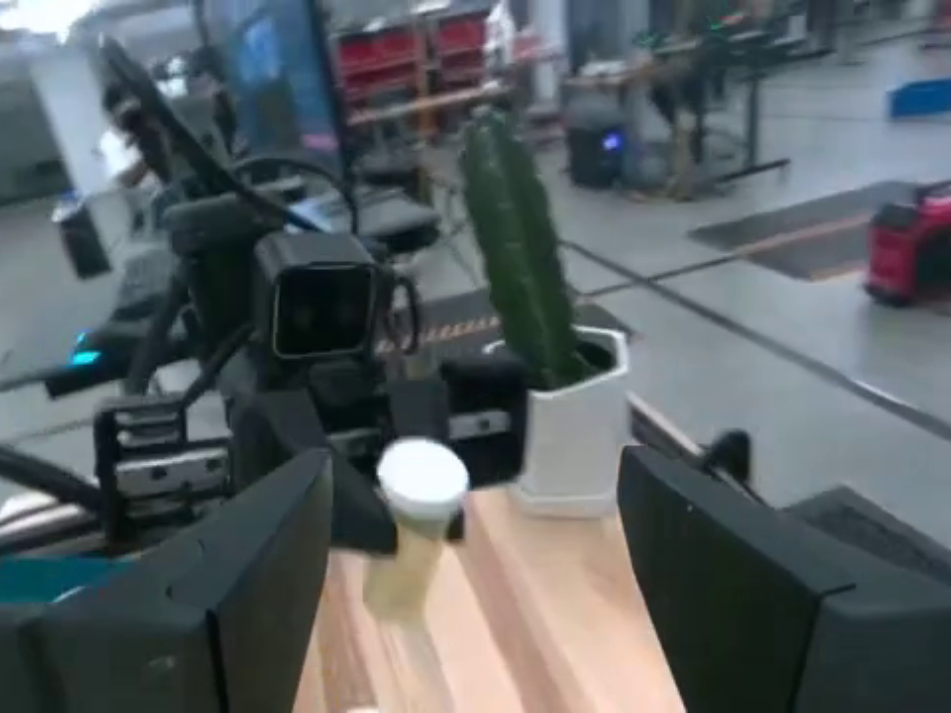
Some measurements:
Is the white cap left or right of the gripper, and by how much, in centimetres? Format: JSON Positive means right. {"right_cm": -0.4}
Quick check: fingertips to the white cap, along the approach axis, how far, in centimetres? Format: JSON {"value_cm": 7.1}
